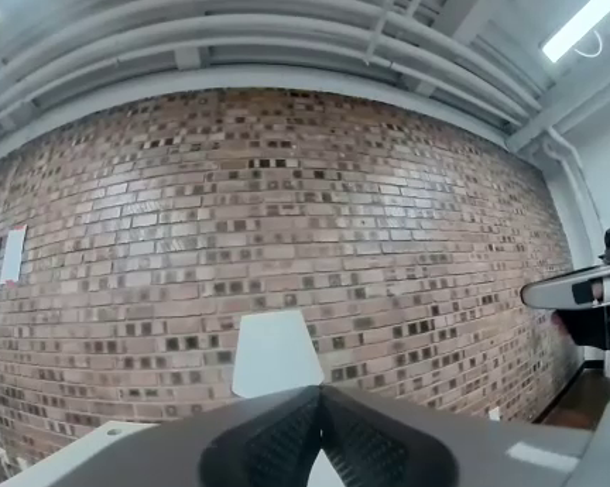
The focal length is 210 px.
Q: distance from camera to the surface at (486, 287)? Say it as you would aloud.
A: ninety-four centimetres
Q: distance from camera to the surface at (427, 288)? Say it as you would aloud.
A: eighty-seven centimetres
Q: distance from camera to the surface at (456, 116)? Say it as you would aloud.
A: one hundred fifty centimetres
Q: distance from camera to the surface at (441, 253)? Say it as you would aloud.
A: ninety-five centimetres
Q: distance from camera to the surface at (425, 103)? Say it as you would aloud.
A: one hundred forty-four centimetres
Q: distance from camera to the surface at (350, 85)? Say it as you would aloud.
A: one hundred thirty-two centimetres
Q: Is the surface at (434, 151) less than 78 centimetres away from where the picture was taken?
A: no
